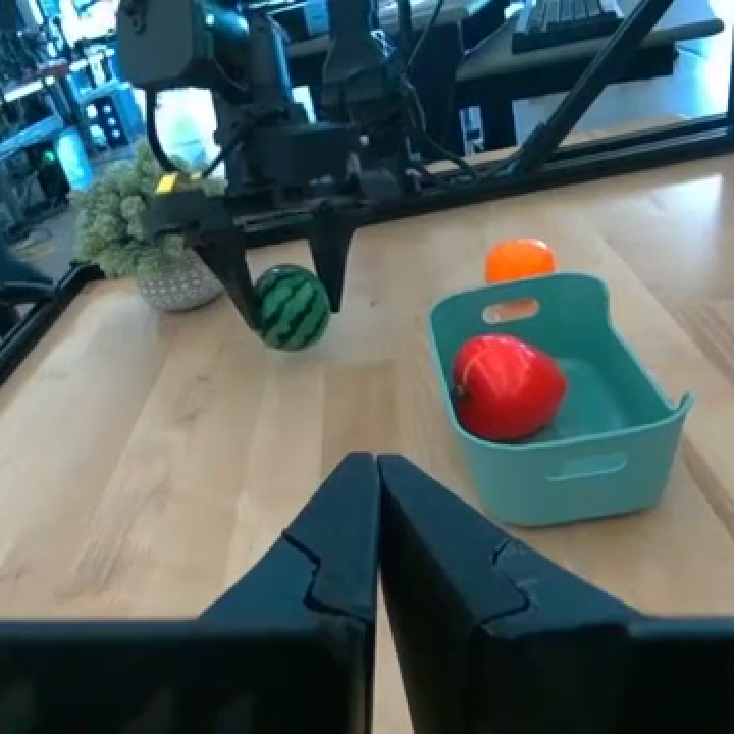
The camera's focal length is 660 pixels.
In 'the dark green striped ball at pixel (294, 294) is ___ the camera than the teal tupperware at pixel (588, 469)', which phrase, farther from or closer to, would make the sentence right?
Farther from.

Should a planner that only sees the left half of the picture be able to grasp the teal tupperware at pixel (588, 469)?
No.

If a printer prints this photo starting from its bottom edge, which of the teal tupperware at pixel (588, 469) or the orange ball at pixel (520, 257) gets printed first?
The teal tupperware.

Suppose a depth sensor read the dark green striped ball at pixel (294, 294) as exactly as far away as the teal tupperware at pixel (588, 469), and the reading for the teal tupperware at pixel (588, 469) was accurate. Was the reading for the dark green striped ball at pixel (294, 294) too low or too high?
Too low.

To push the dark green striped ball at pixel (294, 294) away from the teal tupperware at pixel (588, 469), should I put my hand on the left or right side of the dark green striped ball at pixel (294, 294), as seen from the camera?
Right.

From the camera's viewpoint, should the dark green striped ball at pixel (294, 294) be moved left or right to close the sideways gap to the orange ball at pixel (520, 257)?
Right.

